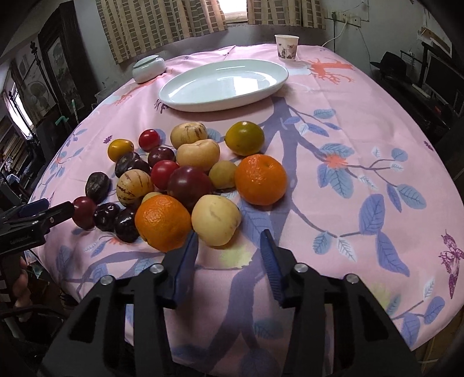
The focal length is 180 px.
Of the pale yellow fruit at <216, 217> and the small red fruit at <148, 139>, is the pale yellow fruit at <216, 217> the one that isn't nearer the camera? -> No
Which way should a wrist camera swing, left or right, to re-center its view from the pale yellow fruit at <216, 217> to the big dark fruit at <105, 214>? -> Left
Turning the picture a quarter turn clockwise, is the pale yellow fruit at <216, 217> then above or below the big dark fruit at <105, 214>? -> Below
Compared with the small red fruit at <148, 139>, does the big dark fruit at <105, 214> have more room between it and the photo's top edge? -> Yes
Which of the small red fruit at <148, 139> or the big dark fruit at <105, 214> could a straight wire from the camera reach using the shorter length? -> The big dark fruit
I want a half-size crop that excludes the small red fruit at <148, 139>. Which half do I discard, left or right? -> Left
